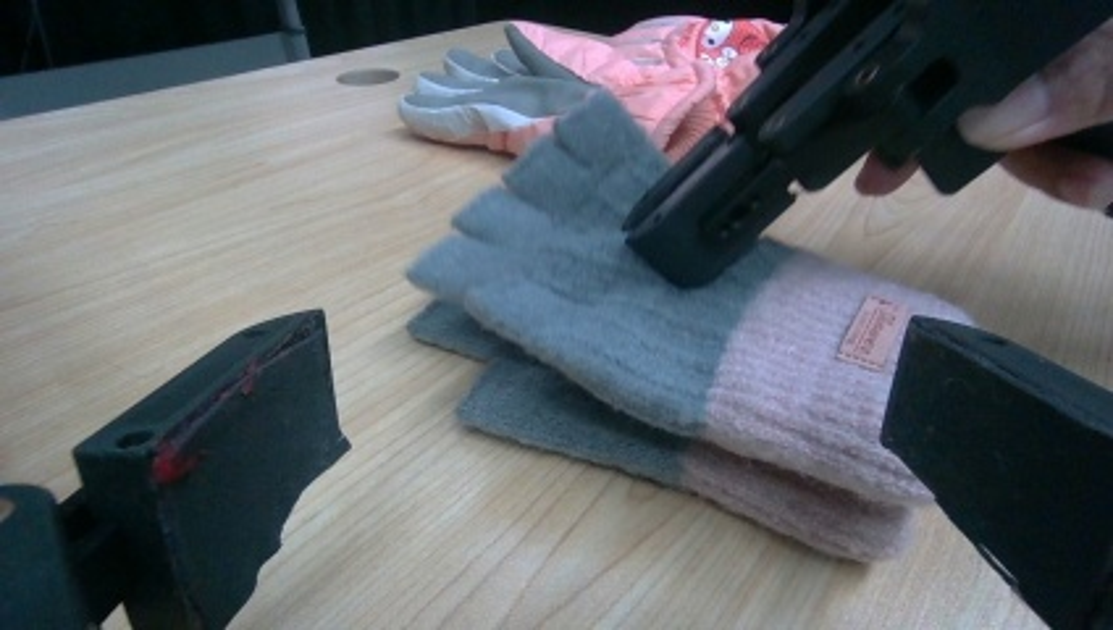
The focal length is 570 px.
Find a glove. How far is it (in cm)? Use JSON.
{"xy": [523, 405], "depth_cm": 16.6}
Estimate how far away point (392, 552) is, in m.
0.137
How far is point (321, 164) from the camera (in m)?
0.321
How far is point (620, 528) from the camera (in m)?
0.143
